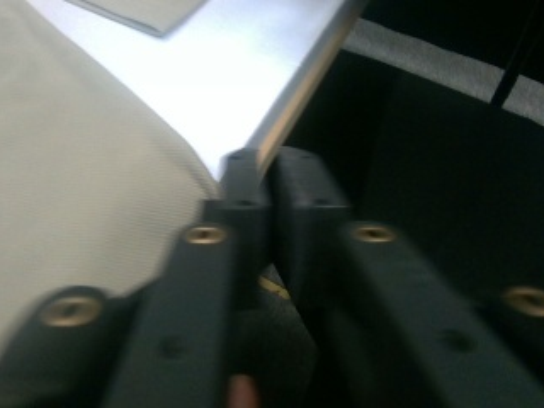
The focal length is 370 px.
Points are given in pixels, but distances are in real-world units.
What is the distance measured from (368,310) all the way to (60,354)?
1.92 inches

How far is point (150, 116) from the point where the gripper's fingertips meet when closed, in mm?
64

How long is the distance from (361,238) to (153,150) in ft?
0.289

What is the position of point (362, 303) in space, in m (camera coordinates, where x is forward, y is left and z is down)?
(0.067, -0.016, 0.018)

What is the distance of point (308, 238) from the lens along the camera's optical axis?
8.4 cm

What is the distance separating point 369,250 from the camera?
0.240ft

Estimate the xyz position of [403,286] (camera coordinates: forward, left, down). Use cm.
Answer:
(6.3, -2.2, 1.4)

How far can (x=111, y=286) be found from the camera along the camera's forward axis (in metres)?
0.105

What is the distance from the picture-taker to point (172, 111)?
14.5cm

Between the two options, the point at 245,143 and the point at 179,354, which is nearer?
the point at 179,354

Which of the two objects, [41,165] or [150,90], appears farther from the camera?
[150,90]

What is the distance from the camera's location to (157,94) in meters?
0.149

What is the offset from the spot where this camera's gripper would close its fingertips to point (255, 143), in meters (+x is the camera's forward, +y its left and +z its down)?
(0.034, 0.004, -0.019)

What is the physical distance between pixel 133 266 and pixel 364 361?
7.5cm

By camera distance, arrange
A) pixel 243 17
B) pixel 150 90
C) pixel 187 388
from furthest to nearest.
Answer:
pixel 243 17, pixel 150 90, pixel 187 388

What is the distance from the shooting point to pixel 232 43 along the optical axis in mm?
172

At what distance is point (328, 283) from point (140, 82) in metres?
0.117

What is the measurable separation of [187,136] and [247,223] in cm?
6.9

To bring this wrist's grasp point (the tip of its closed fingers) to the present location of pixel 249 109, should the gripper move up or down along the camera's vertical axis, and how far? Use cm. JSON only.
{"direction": "up", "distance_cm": 3.4}

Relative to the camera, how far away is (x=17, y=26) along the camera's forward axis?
15.7 cm

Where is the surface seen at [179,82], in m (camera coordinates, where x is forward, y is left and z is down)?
(0.154, 0.039, -0.051)

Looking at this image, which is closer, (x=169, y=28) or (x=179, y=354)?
(x=179, y=354)

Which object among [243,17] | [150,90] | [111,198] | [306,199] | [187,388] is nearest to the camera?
[187,388]

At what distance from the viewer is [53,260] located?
10.8 centimetres

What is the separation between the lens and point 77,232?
0.372 ft

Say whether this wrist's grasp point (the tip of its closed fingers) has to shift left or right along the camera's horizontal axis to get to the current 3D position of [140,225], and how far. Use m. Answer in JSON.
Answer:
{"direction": "left", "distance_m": 0.041}
